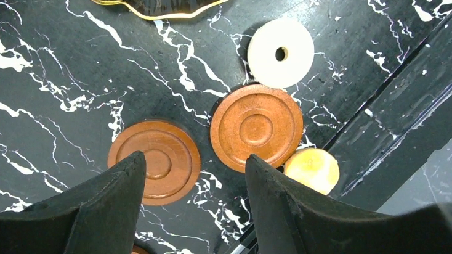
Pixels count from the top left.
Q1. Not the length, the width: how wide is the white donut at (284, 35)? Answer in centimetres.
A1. Looks like 6.9 centimetres.

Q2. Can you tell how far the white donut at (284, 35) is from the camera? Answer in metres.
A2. The camera is 0.265 metres from the white donut at (284, 35).

